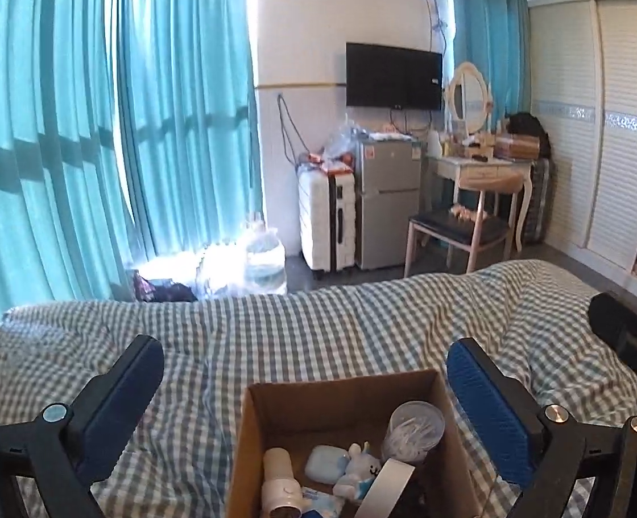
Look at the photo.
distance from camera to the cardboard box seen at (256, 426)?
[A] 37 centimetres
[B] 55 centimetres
[A] 37 centimetres

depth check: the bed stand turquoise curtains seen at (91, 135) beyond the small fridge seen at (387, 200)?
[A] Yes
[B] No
[B] No

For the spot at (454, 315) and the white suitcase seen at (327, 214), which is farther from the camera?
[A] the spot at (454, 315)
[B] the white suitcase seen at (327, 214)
[B] the white suitcase seen at (327, 214)

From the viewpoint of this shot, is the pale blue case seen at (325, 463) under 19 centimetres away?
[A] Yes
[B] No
[B] No

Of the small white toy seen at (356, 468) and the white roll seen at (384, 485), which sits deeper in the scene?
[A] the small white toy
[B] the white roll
[A] the small white toy

